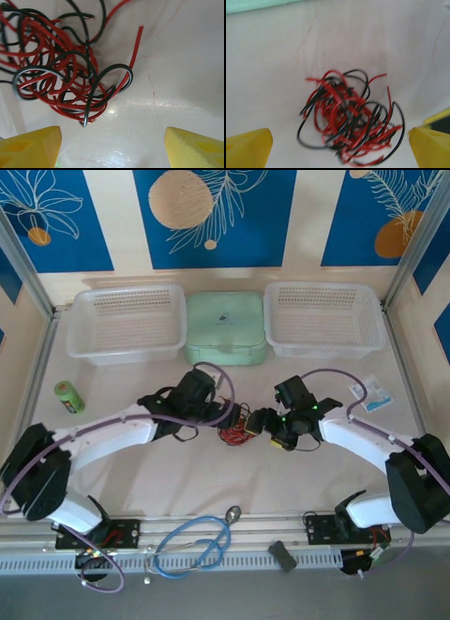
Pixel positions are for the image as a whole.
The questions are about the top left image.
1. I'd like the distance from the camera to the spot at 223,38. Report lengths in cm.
8.6 centimeters
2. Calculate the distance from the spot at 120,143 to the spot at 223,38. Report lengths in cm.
14.7 centimeters
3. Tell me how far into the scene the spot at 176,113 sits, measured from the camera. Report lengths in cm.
11.9 centimeters
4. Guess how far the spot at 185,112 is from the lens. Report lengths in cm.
11.4 centimeters
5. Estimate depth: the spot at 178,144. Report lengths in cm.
7.6 centimeters
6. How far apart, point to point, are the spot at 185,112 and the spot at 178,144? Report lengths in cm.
4.6 centimeters
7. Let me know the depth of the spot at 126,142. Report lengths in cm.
16.5 centimeters
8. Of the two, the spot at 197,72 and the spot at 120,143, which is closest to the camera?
The spot at 197,72
